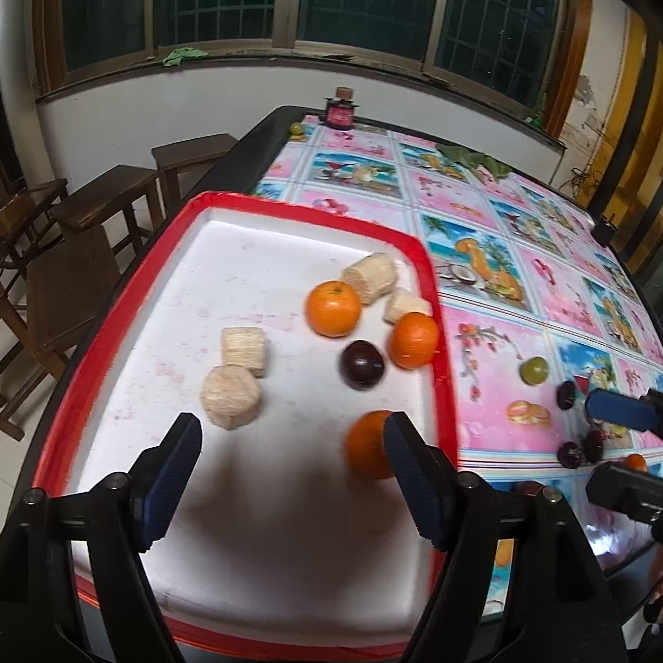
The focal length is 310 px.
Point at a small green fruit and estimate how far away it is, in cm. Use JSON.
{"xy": [295, 128], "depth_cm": 46.8}
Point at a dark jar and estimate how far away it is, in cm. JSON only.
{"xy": [339, 110], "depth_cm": 49.1}
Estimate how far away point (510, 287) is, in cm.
27.8
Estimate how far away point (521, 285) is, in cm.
28.4
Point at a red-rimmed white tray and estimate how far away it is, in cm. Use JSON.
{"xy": [139, 286], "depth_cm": 19.1}
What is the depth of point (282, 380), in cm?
18.7
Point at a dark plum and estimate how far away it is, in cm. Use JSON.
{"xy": [361, 365], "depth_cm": 17.6}
